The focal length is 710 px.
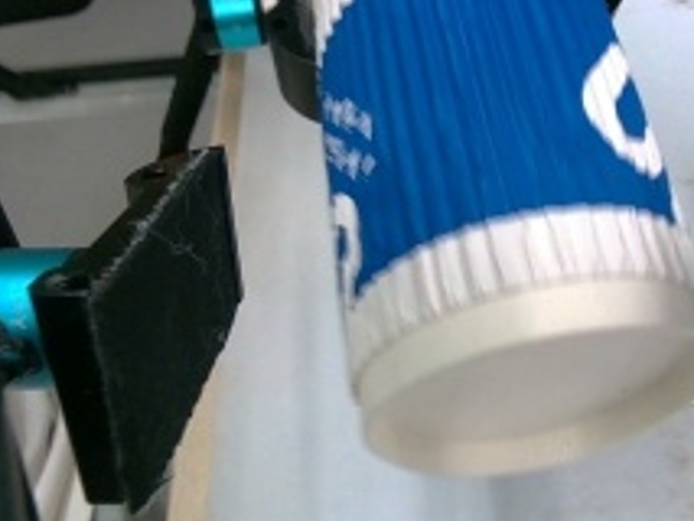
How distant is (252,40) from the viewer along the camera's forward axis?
5.69 inches

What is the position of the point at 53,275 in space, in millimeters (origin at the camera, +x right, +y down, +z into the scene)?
(-30, 1, 78)

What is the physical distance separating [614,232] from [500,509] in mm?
137

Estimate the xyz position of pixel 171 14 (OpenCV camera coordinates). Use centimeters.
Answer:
(-40.2, -57.3, 167.7)

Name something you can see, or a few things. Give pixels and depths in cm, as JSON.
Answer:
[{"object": "cup", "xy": [500, 144], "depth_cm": 10.0}]

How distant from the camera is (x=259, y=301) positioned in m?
0.274

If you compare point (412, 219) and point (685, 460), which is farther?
point (685, 460)

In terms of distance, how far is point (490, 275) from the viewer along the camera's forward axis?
3.64 inches

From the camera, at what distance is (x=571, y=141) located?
99 mm

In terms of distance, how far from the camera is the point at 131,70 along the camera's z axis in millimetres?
1500

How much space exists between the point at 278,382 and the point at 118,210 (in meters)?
1.064

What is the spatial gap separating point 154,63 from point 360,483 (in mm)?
1416

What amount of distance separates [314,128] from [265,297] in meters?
0.101

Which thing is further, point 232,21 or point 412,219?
point 232,21

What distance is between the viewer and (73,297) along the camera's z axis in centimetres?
7.4

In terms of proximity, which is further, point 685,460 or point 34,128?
point 34,128

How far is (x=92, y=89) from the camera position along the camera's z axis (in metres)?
1.504

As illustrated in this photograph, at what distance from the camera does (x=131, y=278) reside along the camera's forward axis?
0.082 meters
